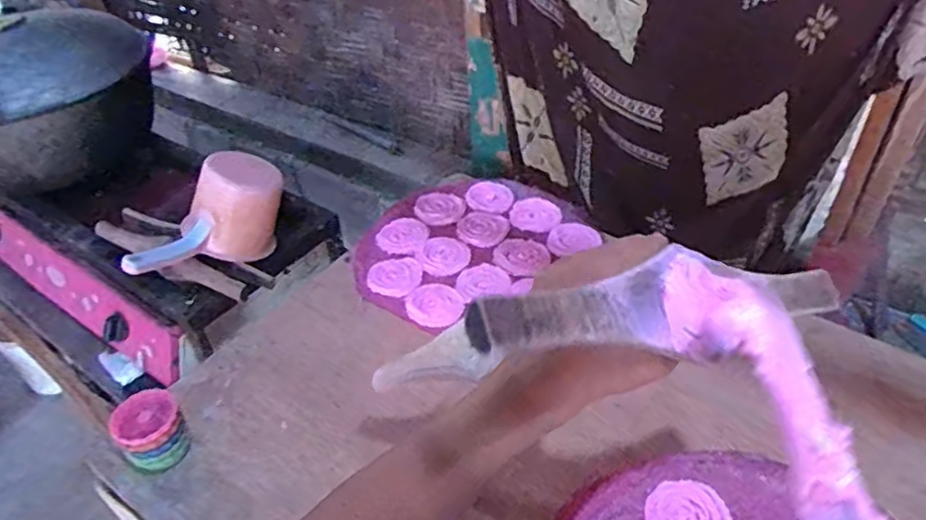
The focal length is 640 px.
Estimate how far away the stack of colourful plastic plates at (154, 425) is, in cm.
65.2
